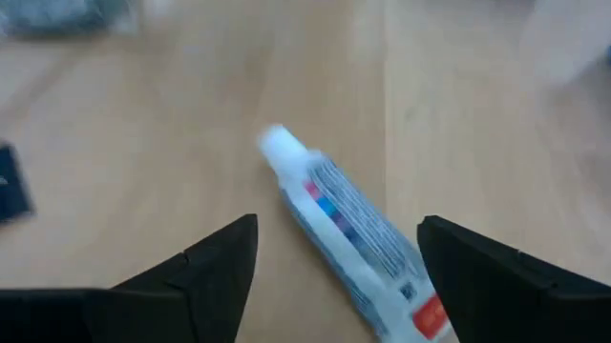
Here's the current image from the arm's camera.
In the plane at right angles to the fingers, the tool must move to align with the tube at <348, 230> by 0.2 in to the right and 0.1 in down.
